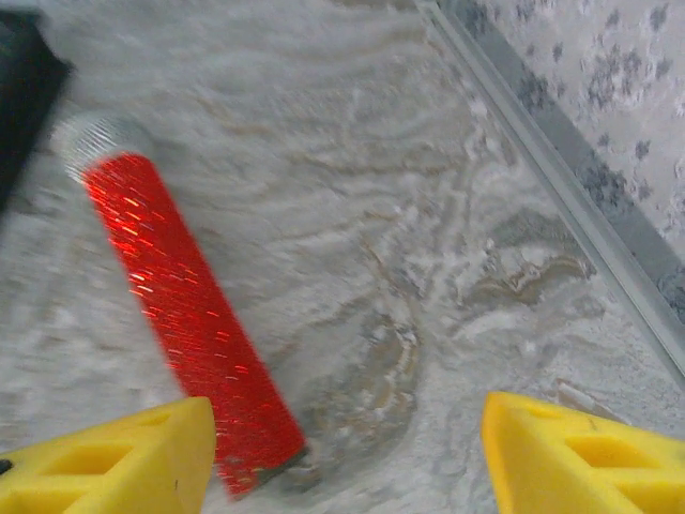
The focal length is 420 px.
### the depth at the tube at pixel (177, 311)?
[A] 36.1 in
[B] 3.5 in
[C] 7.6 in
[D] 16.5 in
C

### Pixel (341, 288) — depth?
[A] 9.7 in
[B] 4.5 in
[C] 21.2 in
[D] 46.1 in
A

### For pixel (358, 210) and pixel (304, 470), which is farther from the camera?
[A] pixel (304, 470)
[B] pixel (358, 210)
B

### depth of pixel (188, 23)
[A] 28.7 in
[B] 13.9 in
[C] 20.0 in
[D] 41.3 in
B

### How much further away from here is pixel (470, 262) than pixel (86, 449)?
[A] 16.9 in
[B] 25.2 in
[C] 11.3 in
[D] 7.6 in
D

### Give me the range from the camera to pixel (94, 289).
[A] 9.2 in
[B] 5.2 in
A

